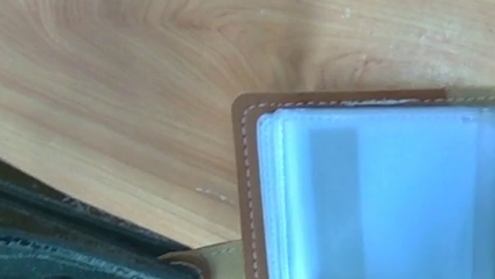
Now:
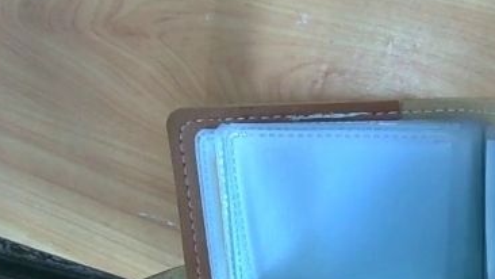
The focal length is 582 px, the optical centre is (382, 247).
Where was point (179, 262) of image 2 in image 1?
[235, 236]
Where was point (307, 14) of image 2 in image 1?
[350, 9]
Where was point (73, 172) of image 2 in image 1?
[140, 151]
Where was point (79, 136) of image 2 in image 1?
[146, 118]
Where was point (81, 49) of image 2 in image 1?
[151, 41]
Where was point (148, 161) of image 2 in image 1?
[205, 141]
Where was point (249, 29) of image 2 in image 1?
[298, 22]
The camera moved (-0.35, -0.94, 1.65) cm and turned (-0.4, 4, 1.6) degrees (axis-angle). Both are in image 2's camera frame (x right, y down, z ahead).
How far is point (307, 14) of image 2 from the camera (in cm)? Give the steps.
Same point in image 1: (350, 9)
Lens distortion: small
Corrected for the turn = (350, 9) rotated by (0.4, -4, -1.6) degrees = (302, 4)
Disparity in y = 4 − 14 = -10 px
Pixels from centre = 4 − 247 = -243 px
Depth = (focal length × move down − pixels from centre × move ahead) ÷ disparity = (582 × (-0.94) − (-243) × 1.65) ÷ (-10) = (-547.08 − (-400.95)) ÷ (-10) = -146.13 ÷ (-10) = 14.6 cm
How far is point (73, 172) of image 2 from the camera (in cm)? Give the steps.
Same point in image 1: (140, 151)
Lens distortion: small
Corrected for the turn = (140, 151) rotated by (0.4, -4, -1.6) degrees = (88, 151)
Disparity in y = 151 − 172 = -21 px
Pixels from centre = 151 − 247 = -96 px
Depth = (focal length × move down − pixels from centre × move ahead) ÷ disparity = (582 × (-0.94) − (-96) × 1.65) ÷ (-21) = (-547.08 − (-158.4)) ÷ (-21) = -388.68 ÷ (-21) = 18.5 cm
